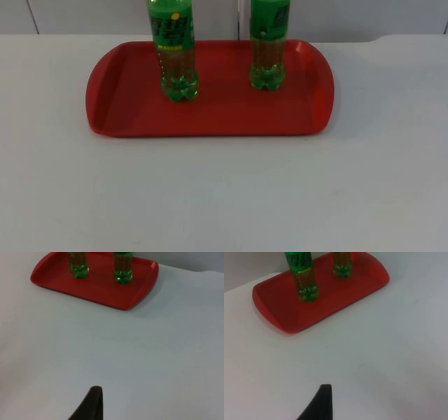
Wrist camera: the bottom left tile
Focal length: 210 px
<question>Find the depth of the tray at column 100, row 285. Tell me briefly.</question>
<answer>Roughly 65.5 cm from the viewpoint.</answer>
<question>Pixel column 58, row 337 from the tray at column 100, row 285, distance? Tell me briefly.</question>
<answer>22.9 cm or so.</answer>
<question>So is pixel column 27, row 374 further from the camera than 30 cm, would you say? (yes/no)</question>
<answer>yes</answer>
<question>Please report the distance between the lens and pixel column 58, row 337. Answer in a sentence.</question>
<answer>That's 52.7 cm.</answer>
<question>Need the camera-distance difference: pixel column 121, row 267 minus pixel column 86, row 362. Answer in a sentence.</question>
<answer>That's about 14.9 cm.</answer>
